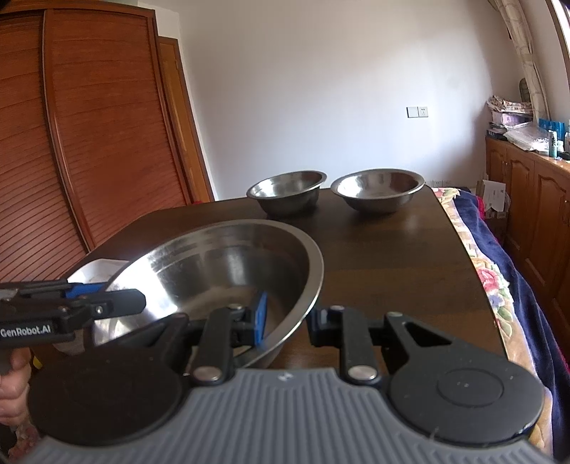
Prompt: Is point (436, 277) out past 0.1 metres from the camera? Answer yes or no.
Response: Yes

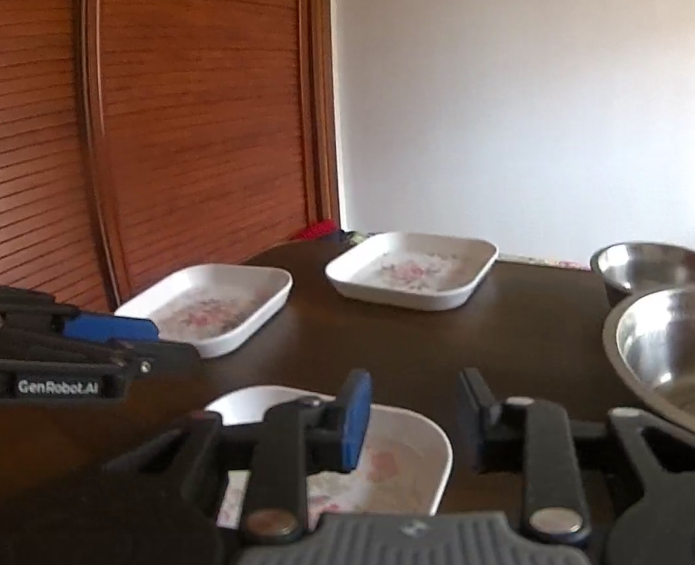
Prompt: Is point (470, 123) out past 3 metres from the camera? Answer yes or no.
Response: No

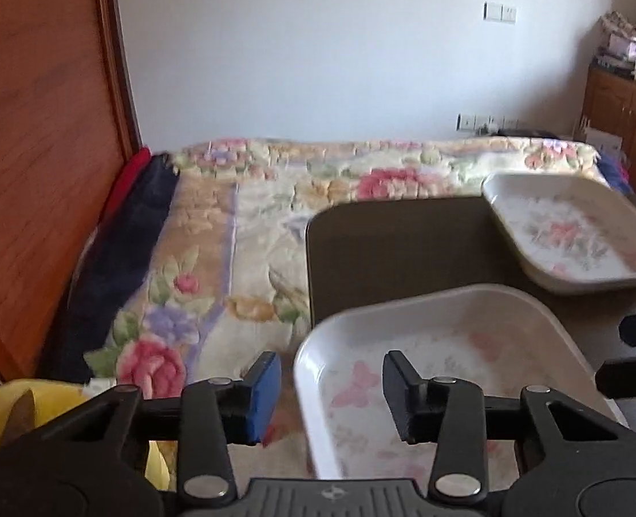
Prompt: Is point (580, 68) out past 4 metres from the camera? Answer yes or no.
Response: No

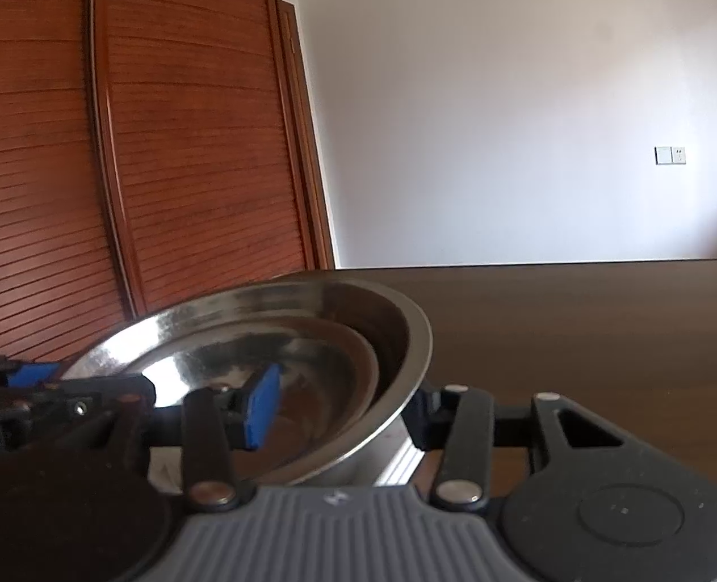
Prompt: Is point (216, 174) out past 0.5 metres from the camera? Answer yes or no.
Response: Yes

